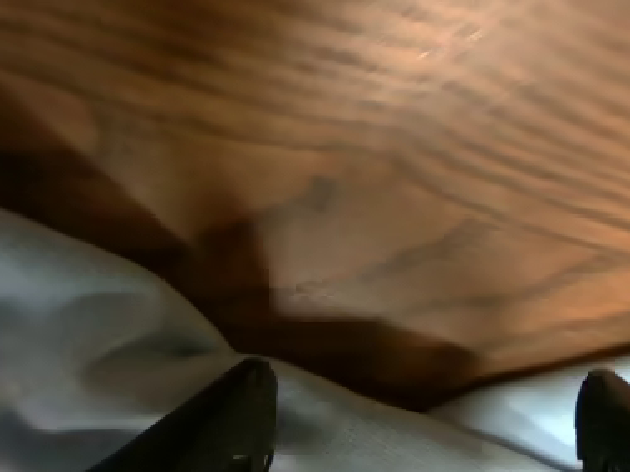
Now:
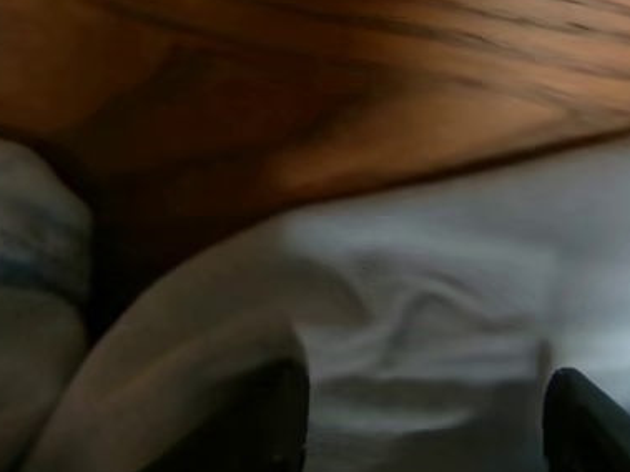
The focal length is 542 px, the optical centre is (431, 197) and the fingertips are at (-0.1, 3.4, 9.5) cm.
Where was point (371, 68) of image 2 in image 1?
[598, 248]
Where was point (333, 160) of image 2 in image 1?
[547, 311]
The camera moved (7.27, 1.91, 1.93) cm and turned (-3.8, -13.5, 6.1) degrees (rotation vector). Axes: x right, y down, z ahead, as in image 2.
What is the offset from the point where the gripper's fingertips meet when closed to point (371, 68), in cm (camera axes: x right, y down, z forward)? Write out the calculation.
Same point in image 1: (598, 248)
Lens distortion: small
Corrected for the turn = (598, 248) rotated by (3.8, 13.5, -6.1) degrees = (754, 188)
Parallax in x = 754 − 371 = 383 px
Pixels from centre = 754 − 431 = 323 px
Depth = (focal length × move right − pixels from centre × move ahead) / parallax = (542 × 7.27 − 323 × 1.93) / 383 = (3940.34 − 623.39) / 383 = 3316.95 / 383 = 8.7 cm
Right of the camera = (x − centre x) × depth / focal length = (371 − 431) × 8.7 / 542 = -1.0 cm
Down from the camera = (y − centre y) × depth / focal length = (68 − 197) × 8.7 / 542 = -2.1 cm
Offset = (right, down, depth) − fingertips = (-1.0, -2.1, 8.7) − (-0.1, 3.4, 9.5) = (-0.9, -5.5, -0.8) cm
Is that point where the fingertips would close? no
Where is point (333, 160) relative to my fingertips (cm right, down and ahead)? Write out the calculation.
Same point in image 1: (547, 311)
Lens distortion: small
Corrected for the turn = (547, 311) rotated by (3.8, 13.5, -6.1) degrees = (699, 261)
Parallax in x = 699 − 333 = 366 px
Pixels from centre = 699 − 431 = 268 px
Depth = (focal length × move right − pixels from centre × move ahead) / parallax = (542 × 7.27 − 268 × 1.93) / 366 = (3940.34 − 517.24) / 366 = 3423.1 / 366 = 9.4 cm
Right of the camera = (x − centre x) × depth / focal length = (333 − 431) × 9.4 / 542 = -1.7 cm
Down from the camera = (y − centre y) × depth / focal length = (160 − 197) × 9.4 / 542 = -0.6 cm
Offset = (right, down, depth) − fingertips = (-1.7, -0.6, 9.4) − (-0.1, 3.4, 9.5) = (-1.6, -4.0, -0.1) cm
Is that point where the fingertips would close? no
